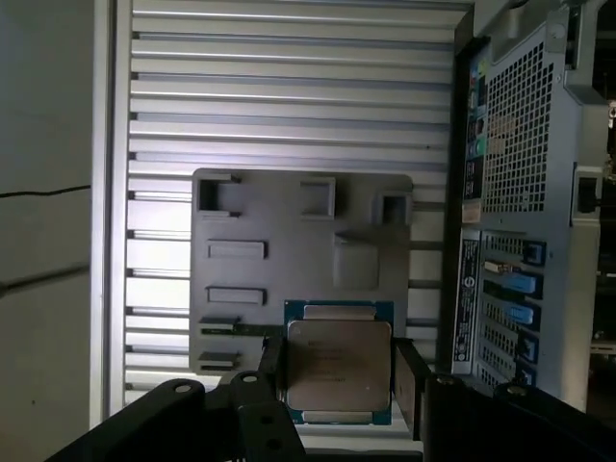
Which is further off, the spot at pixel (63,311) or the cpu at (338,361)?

the spot at pixel (63,311)

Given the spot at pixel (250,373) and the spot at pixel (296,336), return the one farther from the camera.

the spot at pixel (296,336)

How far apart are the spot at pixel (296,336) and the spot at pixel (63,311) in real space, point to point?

54.0 inches

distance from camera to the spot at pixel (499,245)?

13.0 inches

